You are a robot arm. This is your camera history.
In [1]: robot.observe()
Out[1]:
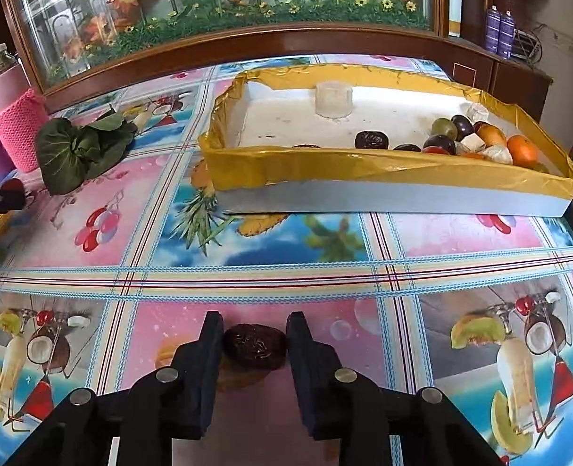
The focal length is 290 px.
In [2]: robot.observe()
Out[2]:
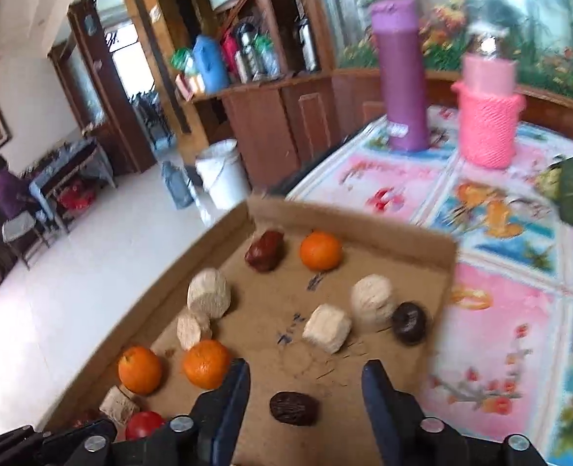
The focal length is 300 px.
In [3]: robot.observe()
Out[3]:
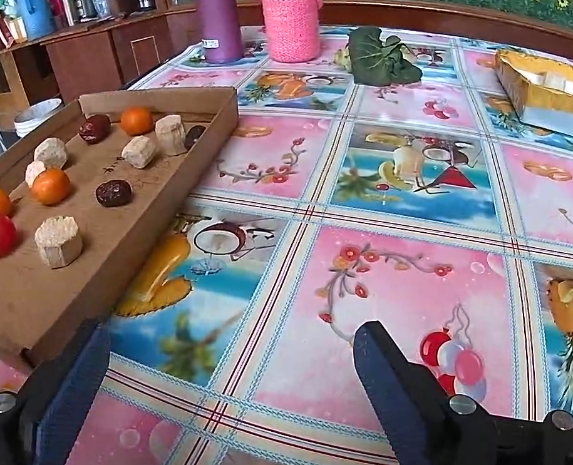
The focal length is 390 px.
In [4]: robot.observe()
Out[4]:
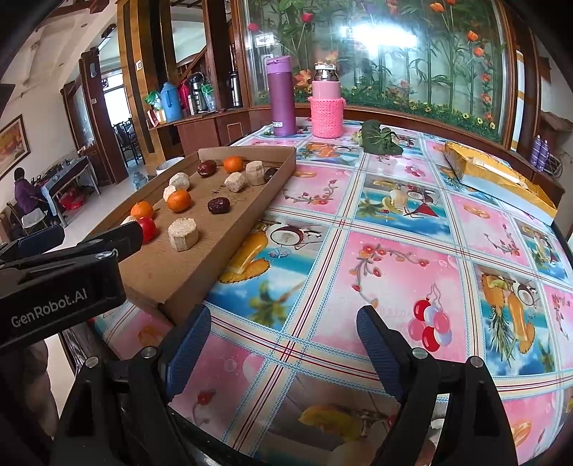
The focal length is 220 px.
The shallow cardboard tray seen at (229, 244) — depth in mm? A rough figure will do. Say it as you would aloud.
One hundred eighty-nine millimetres.

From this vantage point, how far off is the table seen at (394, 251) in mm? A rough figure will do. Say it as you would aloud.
One hundred ninety-five millimetres.

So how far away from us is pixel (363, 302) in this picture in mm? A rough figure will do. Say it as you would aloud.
One hundred fifty-eight millimetres.

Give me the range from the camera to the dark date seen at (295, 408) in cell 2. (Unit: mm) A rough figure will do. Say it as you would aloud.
One hundred forty-two millimetres.

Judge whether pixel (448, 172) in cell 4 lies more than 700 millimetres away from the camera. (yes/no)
No.

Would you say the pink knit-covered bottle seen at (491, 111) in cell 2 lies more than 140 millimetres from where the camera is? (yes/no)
Yes.

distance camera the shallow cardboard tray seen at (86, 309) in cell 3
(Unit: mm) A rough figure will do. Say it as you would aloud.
One hundred seventy-one millimetres.

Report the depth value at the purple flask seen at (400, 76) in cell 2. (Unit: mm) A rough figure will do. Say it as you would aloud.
Three hundred thirty-three millimetres.

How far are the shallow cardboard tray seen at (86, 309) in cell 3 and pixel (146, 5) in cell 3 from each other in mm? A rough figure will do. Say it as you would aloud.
One thousand six hundred ninety-two millimetres.

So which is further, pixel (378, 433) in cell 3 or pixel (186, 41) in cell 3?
Pixel (186, 41) in cell 3.

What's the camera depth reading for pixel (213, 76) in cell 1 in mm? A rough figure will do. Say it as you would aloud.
Three hundred thirty-nine millimetres.

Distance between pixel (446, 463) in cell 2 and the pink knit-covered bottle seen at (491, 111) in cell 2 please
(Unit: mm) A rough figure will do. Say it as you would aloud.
Three hundred sixty-three millimetres.

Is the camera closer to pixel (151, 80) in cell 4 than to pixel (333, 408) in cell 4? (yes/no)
No.

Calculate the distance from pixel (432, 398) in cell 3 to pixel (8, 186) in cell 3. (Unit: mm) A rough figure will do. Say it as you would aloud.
Three hundred eighty-six millimetres.

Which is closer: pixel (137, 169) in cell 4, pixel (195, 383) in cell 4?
Pixel (195, 383) in cell 4.

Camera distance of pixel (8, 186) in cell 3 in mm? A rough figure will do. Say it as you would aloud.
Three hundred two millimetres.

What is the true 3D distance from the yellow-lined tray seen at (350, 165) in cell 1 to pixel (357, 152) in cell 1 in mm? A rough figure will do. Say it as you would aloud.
Eight millimetres.

